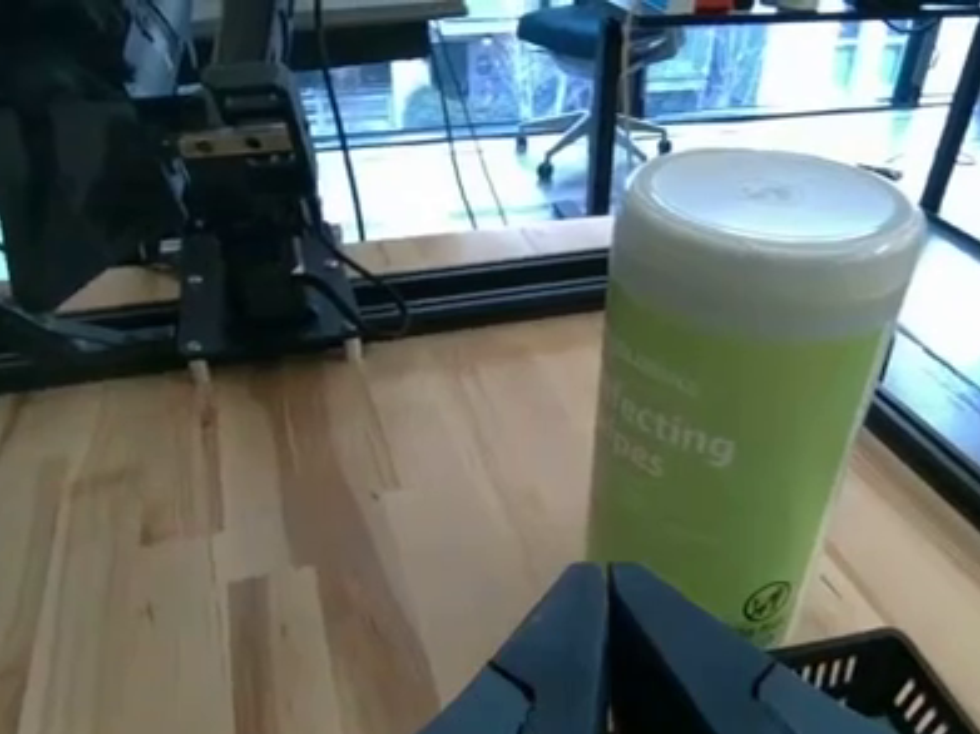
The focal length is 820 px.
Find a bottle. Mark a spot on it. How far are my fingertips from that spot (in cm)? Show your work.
Where the fingertips would meet: pixel (615, 590), depth ≈ 10.9 cm
Bottle: pixel (768, 239), depth ≈ 25.1 cm
Ahead = object depth − fingertip depth = 25.1 − 10.9 = 14.2 cm
Right of the fingertips ≈ 6.1 cm
Down from the fingertips ≈ -8.4 cm
Distance = √(ahead² + right² + down²) = √(14.2² + 6.1² + (-8.4)²) = 17.6 cm
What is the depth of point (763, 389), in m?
0.27
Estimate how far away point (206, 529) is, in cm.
44.4
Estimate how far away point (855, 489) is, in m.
0.49
